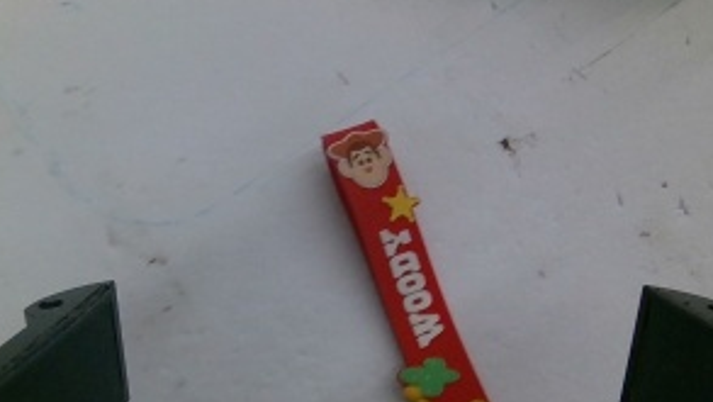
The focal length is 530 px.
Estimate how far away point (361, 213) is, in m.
0.145
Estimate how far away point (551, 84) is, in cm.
17.9
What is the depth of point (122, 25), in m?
0.177
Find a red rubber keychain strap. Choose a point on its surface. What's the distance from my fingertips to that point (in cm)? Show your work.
Where the fingertips would meet: pixel (366, 310), depth ≈ 11.4 cm
Red rubber keychain strap: pixel (380, 203), depth ≈ 14.6 cm
Forward = object depth - fingertip depth = 14.6 - 11.4 = 3.2 cm
Right of the fingertips ≈ 0.7 cm
Down from the fingertips ≈ -2.7 cm
Distance = √(forward² + right² + down²) = √(3.2² + 0.7² + (-2.7)²) = 4.2 cm
